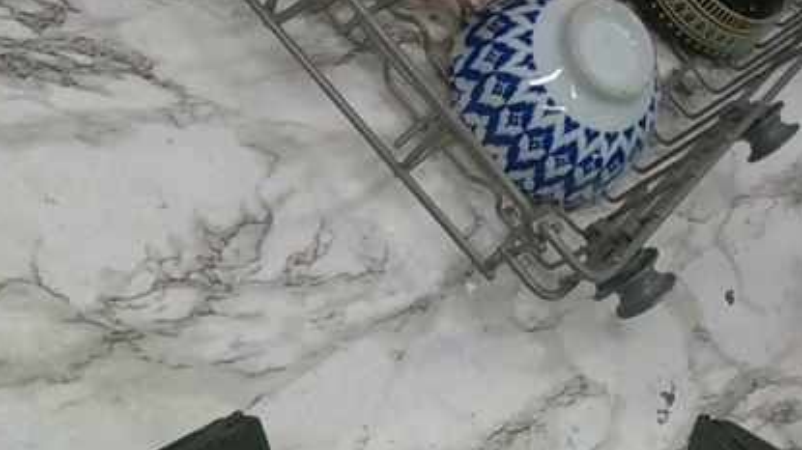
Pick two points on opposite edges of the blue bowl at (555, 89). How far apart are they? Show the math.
Physical size ≈ 10.2 cm
Opposite edges: (483, 7), (633, 157)
Size in pixels = sqrt((633 - 483)^2 + (157 - 7)^2) = 212 px
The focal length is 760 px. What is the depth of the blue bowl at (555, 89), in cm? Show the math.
Distance = focal length * physical size / size in pixels = 760 * 10.2 / 212 = 36.6 cm
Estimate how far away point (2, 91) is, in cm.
29.8
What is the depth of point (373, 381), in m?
0.351
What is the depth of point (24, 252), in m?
0.294
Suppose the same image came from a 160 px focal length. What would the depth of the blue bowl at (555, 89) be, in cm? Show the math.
Distance = focal length * physical size / size in pixels = 160 * 10.2 / 212 = 7.7 cm
